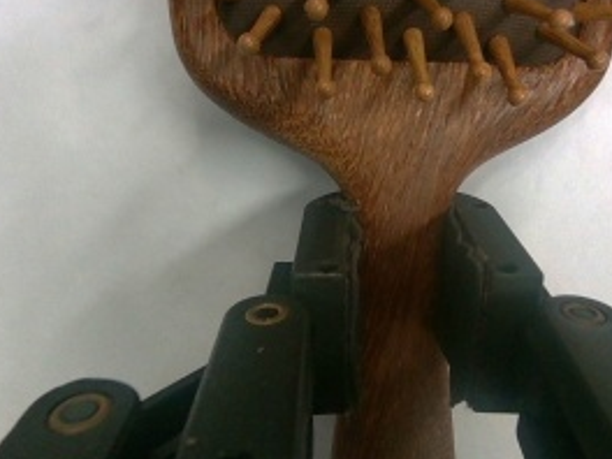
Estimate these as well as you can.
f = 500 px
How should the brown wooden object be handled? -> Hold it firmly by its handle and avoid pressing against the pins.
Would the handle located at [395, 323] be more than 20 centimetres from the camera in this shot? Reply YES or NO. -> NO
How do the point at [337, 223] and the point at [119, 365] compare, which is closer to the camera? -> the point at [337, 223]
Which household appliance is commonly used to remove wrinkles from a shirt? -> A clothes iron
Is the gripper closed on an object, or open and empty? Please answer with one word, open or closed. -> Closed
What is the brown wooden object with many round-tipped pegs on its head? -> A wooden hairbrush
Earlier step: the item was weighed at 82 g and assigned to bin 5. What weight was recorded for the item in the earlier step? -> 82 g
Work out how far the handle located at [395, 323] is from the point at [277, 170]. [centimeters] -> 4.3 centimetres
